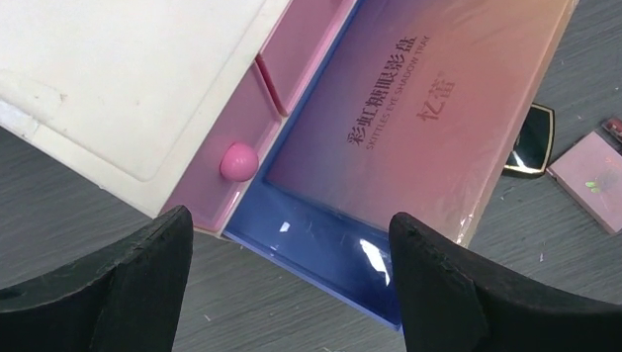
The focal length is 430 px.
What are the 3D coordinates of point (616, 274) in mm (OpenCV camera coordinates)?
(252, 81, 361)

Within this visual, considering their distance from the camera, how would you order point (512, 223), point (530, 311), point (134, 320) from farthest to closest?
point (512, 223) > point (134, 320) > point (530, 311)

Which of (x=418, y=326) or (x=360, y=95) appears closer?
(x=418, y=326)

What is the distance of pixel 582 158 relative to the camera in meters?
0.375

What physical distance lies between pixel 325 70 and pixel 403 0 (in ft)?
0.246

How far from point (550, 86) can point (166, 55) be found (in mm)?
365

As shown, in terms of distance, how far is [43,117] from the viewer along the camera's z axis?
0.573ft

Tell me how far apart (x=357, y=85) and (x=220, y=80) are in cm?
14.6

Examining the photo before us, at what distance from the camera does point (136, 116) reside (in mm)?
171

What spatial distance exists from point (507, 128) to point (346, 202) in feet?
0.319

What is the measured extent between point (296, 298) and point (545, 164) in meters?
0.244

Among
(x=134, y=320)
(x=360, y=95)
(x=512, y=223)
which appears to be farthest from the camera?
(x=512, y=223)

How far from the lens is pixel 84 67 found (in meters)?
0.179

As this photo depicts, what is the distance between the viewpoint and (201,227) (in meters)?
0.209

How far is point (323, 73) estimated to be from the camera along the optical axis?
0.327 metres

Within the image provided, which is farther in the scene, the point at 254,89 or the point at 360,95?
the point at 360,95

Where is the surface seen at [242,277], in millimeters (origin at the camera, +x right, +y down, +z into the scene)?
(-62, 92, 389)

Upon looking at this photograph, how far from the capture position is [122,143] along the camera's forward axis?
168mm

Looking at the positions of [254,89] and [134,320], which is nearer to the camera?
[134,320]

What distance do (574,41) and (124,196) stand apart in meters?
0.430

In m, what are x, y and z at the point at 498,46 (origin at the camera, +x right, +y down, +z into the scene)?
(0.108, -0.074, 0.247)

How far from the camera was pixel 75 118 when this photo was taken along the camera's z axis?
173mm

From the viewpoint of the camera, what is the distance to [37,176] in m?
0.432
